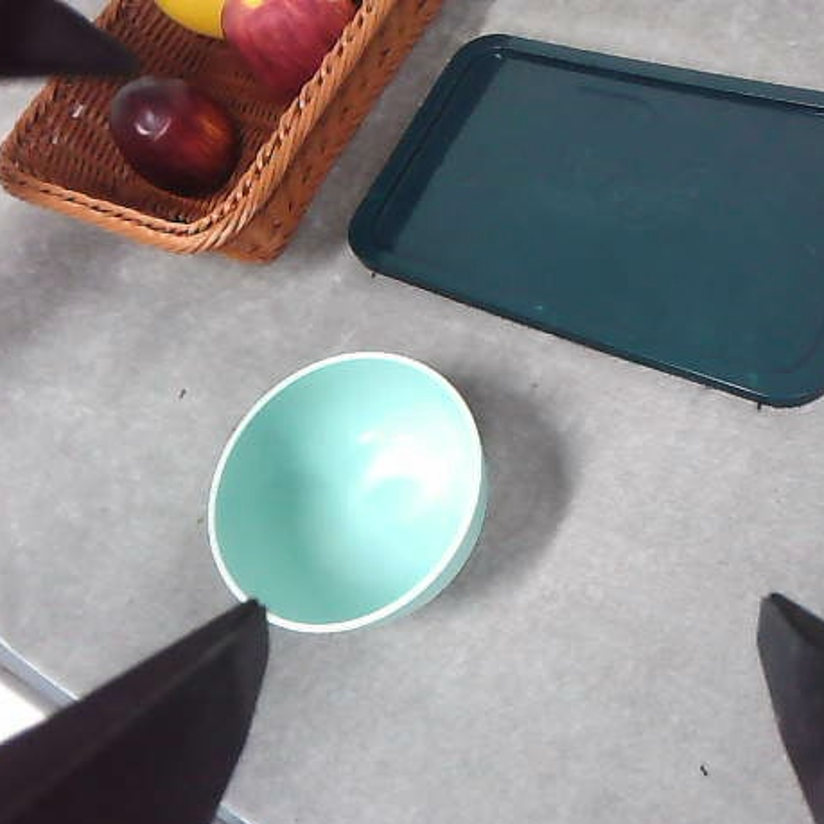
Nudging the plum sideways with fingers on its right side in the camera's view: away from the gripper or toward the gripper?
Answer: away from the gripper
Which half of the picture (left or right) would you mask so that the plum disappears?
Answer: left
